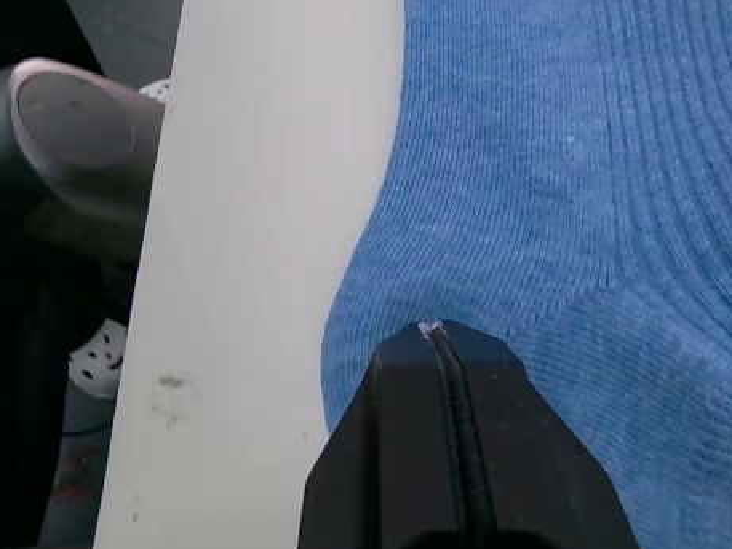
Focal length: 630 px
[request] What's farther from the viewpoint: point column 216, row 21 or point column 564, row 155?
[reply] point column 216, row 21
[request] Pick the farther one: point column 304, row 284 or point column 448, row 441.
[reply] point column 304, row 284
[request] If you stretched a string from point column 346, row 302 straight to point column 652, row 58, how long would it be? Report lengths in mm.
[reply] 76 mm
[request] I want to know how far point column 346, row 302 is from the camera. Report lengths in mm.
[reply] 109 mm
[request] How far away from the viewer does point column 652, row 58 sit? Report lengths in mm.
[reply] 119 mm
